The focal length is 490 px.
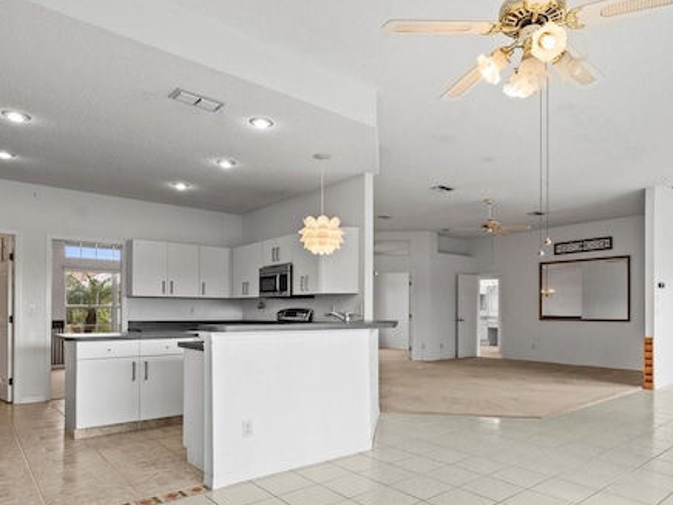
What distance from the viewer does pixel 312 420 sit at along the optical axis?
368cm

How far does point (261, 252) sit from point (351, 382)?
3226 millimetres

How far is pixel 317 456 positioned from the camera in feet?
12.0

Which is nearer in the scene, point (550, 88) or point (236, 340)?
point (236, 340)

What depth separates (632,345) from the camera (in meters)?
9.20

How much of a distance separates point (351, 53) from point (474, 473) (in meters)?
3.09

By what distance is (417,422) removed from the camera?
4944mm

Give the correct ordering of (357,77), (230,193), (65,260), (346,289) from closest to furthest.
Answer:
1. (357,77)
2. (346,289)
3. (230,193)
4. (65,260)

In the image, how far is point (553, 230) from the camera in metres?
10.8

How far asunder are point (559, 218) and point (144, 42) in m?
8.84

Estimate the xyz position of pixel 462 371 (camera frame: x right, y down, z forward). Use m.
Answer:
(2.41, 2.27, 9.05)

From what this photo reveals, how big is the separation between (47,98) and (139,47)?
4.04 feet

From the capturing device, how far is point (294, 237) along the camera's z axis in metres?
6.18

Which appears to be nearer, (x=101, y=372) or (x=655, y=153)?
(x=101, y=372)

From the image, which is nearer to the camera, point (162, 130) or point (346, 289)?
point (162, 130)

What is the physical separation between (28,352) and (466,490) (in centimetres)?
569

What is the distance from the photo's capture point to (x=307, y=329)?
3693 mm

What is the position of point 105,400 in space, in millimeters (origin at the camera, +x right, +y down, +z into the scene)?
(-2116, 1381, 4622)

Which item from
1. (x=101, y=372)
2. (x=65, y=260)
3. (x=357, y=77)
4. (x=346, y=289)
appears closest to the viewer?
(x=357, y=77)

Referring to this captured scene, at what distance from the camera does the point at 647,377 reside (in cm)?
682

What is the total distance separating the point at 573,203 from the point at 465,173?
2.91 metres

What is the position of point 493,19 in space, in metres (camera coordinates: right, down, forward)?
(0.97, -1.42, 3.11)

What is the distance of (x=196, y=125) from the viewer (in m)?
4.33
